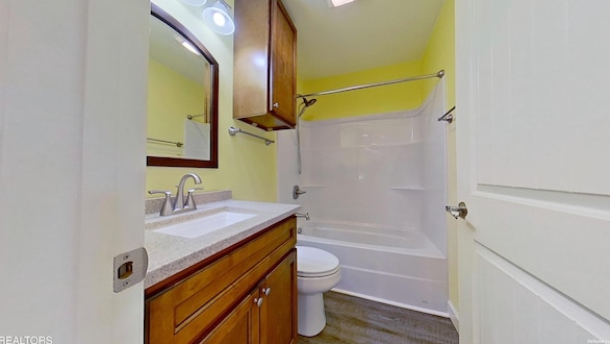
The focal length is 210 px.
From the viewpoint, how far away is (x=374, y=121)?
259cm

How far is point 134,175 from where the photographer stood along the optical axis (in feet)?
1.04

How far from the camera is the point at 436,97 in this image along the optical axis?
5.90ft

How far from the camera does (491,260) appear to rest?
63 centimetres

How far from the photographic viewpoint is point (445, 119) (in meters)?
1.57

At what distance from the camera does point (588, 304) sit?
1.20 ft

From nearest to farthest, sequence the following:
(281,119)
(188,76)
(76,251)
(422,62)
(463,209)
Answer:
(76,251)
(463,209)
(188,76)
(281,119)
(422,62)

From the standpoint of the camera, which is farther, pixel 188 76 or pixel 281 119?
pixel 281 119

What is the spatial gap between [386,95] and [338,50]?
31.5 inches

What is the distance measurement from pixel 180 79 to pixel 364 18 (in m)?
1.53

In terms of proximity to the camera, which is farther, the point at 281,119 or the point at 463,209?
the point at 281,119

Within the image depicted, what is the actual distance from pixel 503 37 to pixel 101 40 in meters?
0.88

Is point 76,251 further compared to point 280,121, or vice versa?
point 280,121

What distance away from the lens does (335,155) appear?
2787 mm

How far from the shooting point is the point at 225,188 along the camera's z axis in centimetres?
144

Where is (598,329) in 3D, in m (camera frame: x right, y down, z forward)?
(0.49, 0.26, 0.35)

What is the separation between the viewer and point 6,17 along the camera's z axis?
0.21 metres

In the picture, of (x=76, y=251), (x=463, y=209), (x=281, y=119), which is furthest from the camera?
(x=281, y=119)

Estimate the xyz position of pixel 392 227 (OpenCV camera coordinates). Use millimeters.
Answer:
(1024, 639, 2469)

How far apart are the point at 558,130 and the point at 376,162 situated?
7.21 feet

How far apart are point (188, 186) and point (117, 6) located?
103cm

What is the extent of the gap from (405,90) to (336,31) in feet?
3.57

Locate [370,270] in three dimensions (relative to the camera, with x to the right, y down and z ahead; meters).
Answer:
(0.55, 0.82, 1.78)
